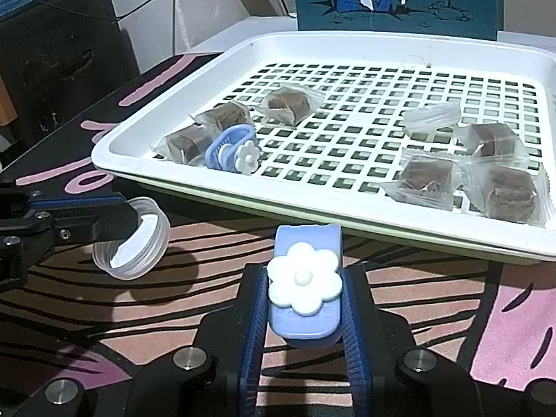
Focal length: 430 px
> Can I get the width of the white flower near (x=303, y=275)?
Something like 0.020 metres.
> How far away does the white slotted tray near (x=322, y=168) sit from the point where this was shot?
Around 0.264 metres.
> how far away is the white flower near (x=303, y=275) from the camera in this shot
Somewhere near 0.117 metres.
